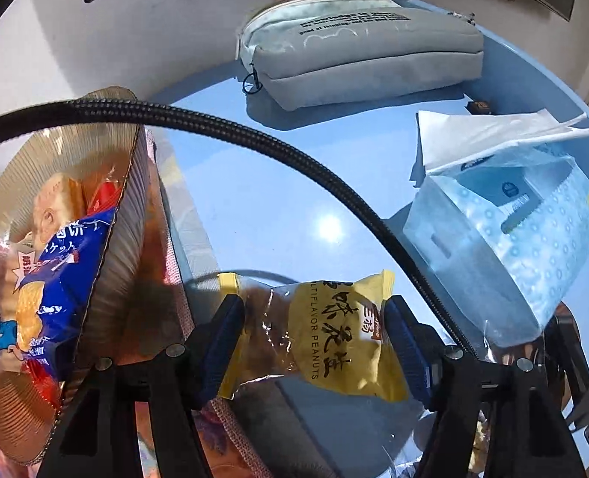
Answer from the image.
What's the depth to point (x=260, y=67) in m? roughly 0.152 m
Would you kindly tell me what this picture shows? It shows a gripper at a small snack packet on a light blue surface, with a container of snacks, a patterned bag and a grey pouch around it.
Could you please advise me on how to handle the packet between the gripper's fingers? Please hold it gently by its sides, so that the thin wrapper doesn't tear and the contents aren't crushed.
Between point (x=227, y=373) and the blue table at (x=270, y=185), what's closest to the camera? point (x=227, y=373)
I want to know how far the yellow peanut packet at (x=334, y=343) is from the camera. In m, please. roughly 0.094 m
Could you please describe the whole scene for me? A gripper with dark fingers is positioned around a yellow and clear snack packet over a light blue surface. To the left is a translucent container holding wrapped snacks, and to the right is an open light blue patterned bag. A grey zippered pouch lies at the back, and a black braided cable arcs across the view.
